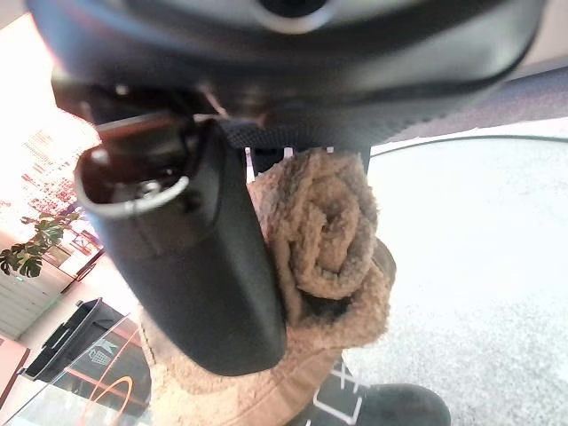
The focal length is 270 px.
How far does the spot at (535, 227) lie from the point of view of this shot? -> approx. 18.8 in
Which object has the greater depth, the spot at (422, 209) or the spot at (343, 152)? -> the spot at (422, 209)
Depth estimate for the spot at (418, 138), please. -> approx. 36.3 in
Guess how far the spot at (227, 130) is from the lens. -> approx. 2.7 in
